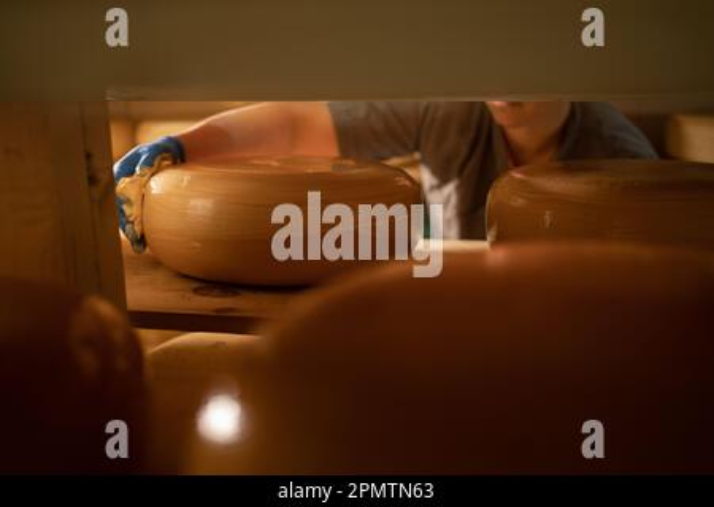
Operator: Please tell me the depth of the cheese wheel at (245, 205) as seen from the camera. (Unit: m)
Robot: 1.36
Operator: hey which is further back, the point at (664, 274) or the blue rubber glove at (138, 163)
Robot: blue rubber glove at (138, 163)
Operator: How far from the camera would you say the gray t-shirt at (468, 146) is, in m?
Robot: 1.68
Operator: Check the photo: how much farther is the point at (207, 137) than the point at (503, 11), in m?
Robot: 0.32
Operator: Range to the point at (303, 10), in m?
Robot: 1.41
